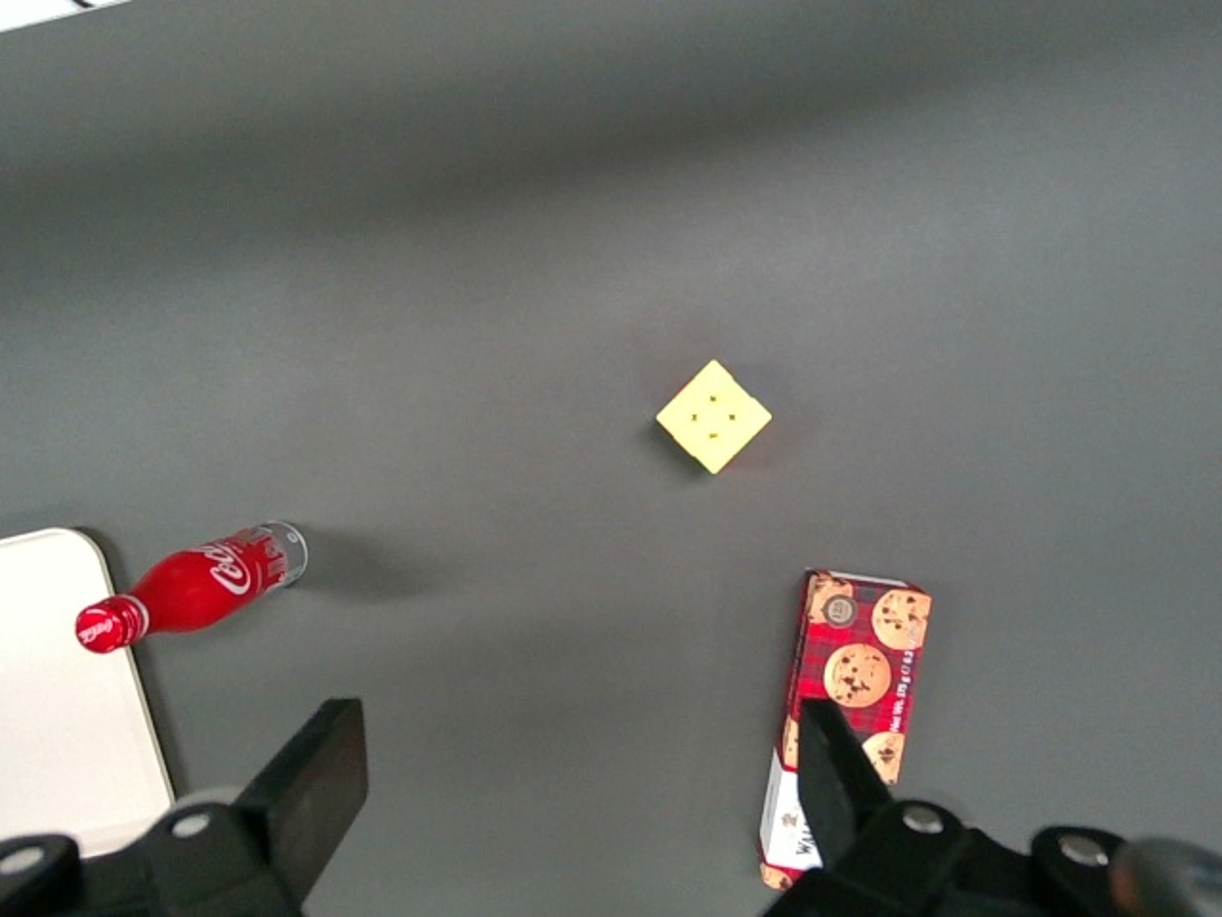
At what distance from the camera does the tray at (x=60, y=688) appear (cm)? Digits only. 59.1
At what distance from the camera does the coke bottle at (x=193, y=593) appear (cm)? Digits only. 45.0
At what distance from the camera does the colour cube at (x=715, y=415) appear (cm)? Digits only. 50.0
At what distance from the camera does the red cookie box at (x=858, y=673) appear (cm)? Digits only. 52.8
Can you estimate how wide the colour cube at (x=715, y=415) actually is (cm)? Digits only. 5.8
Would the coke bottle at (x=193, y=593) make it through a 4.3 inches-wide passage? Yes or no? yes
